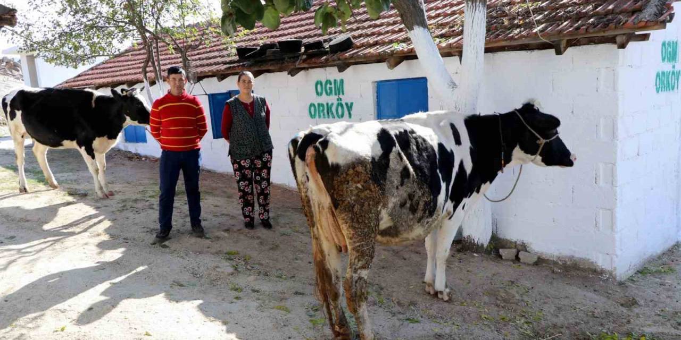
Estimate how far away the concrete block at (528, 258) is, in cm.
620.7
